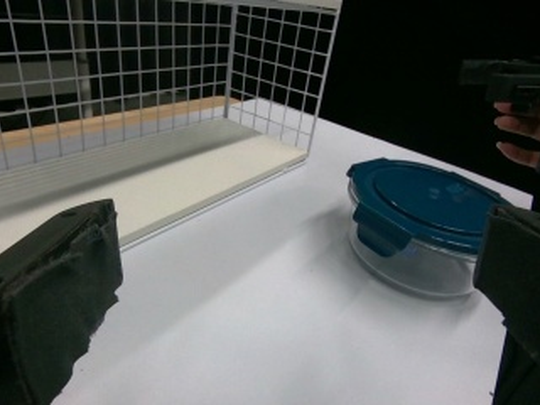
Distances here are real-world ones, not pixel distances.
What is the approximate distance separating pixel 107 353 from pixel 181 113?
42.0 cm

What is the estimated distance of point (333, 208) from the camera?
408 millimetres

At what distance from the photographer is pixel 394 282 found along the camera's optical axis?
0.300 metres

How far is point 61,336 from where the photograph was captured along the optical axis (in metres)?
0.065

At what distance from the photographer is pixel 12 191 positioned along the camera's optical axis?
31.1cm

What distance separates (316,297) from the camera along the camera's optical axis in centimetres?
28.3

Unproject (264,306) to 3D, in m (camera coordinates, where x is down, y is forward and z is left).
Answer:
(0.075, 0.266, 0.004)

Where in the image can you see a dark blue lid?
[422,193]

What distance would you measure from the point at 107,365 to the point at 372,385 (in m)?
0.158

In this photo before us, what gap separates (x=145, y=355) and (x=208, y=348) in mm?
37

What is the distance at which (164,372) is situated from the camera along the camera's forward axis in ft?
0.686

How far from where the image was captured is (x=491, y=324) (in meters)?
0.289

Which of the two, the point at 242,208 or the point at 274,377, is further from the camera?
the point at 242,208

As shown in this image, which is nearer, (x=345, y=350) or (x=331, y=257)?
(x=345, y=350)

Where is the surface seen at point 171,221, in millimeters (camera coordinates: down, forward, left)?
(17, 327, 89)

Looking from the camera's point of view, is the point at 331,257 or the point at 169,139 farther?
the point at 169,139

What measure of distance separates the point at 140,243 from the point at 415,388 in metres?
0.228

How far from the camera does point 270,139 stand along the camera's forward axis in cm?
51.9
